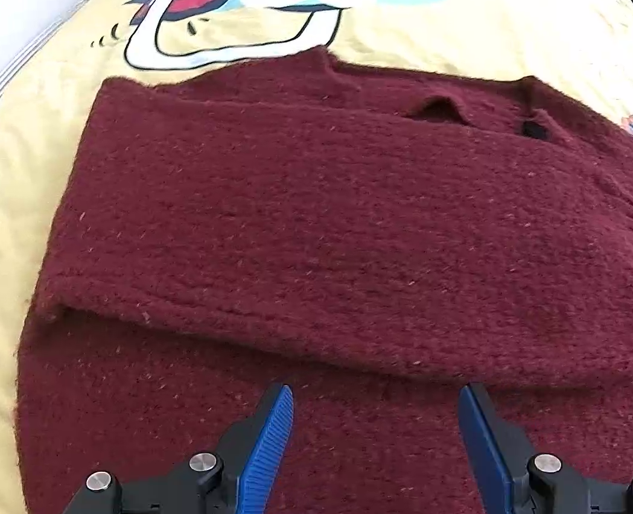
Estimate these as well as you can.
Q1. How far into the scene is the spot at (x=503, y=206), counting from the camera? A rough figure will do.
A1. 183 mm

Q2. How far into the scene is the spot at (x=470, y=353), counting from the camera? A rough figure will do.
A2. 149 mm

Q3. How far into the scene is the spot at (x=622, y=501), counting from the camera? A rough figure will do.
A3. 47 mm

Q4. How far into the scene is the spot at (x=241, y=46), counting from the camera? A rough figure will do.
A4. 319 mm

Q5. How far into the scene is the spot at (x=229, y=309), counting from the camera? A rough figure will do.
A5. 161 mm

Q6. How far into the scene is the spot at (x=487, y=300), counting from the camera? A rough figure will do.
A6. 161 mm

